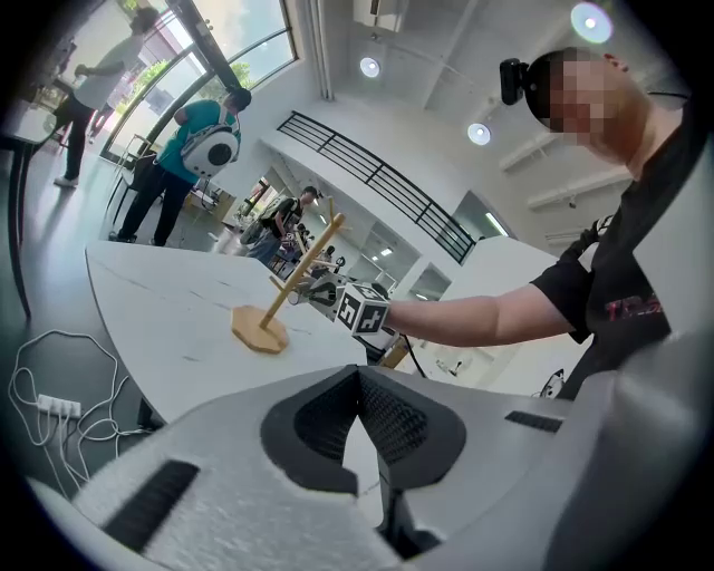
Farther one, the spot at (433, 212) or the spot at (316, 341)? The spot at (433, 212)
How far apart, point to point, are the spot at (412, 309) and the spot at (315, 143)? 4.64 meters
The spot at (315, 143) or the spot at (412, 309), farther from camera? The spot at (315, 143)
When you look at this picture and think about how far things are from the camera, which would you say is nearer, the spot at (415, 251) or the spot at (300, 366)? The spot at (300, 366)
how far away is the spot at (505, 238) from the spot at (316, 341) 3.92 meters
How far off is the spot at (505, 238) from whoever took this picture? 2.67 meters
